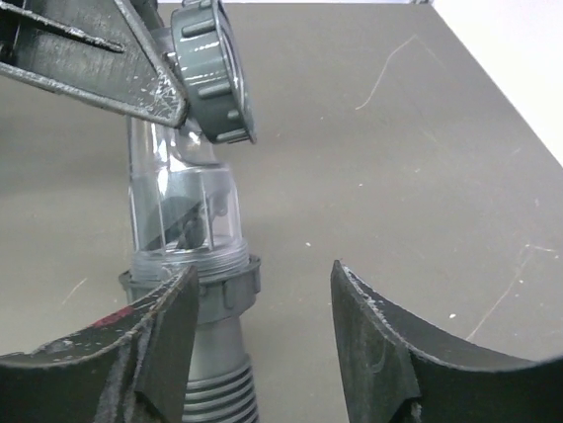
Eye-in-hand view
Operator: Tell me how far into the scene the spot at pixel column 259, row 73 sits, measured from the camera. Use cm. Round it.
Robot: The depth is 51 cm.
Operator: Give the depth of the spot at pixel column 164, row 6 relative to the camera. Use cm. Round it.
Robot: 54 cm from the camera.
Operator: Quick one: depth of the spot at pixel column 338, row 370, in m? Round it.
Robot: Roughly 0.33 m from the viewpoint.
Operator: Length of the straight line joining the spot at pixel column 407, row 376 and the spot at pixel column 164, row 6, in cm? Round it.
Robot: Just about 60 cm.
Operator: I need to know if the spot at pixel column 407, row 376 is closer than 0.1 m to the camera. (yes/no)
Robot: yes
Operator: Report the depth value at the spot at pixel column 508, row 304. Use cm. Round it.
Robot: Looks like 41 cm.
